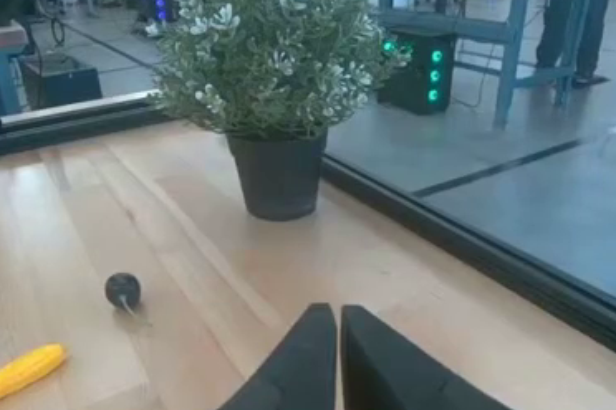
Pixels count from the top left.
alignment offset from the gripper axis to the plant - left 0.8 inches, up 2.1 inches
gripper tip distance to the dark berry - 11.5 inches
